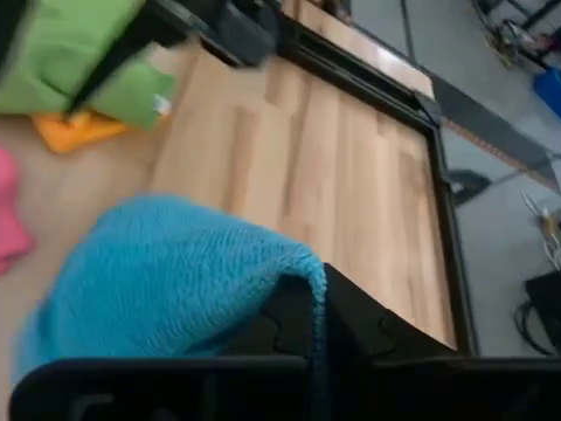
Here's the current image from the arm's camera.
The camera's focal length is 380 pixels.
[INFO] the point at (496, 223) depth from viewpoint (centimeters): 217
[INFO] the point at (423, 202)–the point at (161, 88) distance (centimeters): 38
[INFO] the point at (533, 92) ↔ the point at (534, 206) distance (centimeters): 157
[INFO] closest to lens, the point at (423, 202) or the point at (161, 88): point at (161, 88)
